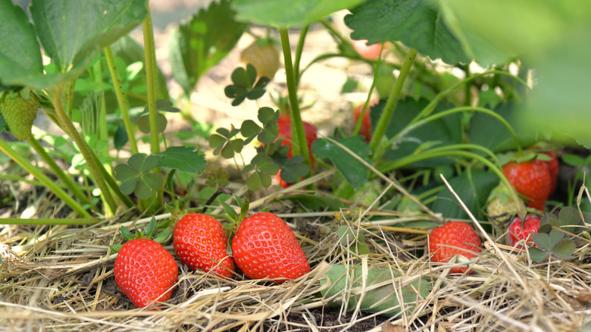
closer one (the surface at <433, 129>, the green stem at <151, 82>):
green stem at <151, 82>
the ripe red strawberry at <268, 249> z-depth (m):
0.316
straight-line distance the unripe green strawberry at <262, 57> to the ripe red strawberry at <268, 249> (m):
0.173
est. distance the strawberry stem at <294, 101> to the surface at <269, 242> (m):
0.084
